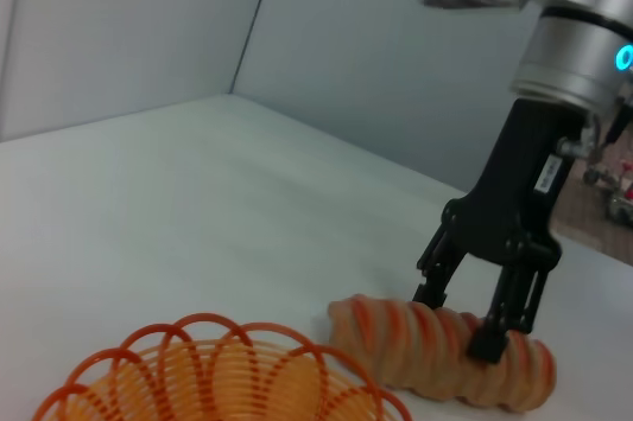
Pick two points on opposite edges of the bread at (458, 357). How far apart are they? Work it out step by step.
Real span ≈ 13.0 cm
Opposite edges: (331, 331), (556, 378)
Span in the image = √((556 − 331)² + (378 − 331)²) = 230 px
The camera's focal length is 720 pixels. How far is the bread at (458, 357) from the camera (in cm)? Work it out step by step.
Distance from the camera = focal length × real span / span in the image = 720 × 13.0 / 230 = 40.7 cm
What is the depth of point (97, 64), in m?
0.61
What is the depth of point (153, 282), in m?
0.44
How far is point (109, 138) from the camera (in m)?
0.62
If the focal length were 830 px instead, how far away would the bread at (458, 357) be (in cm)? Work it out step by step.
Distance from the camera = focal length × real span / span in the image = 830 × 13.0 / 230 = 46.9 cm
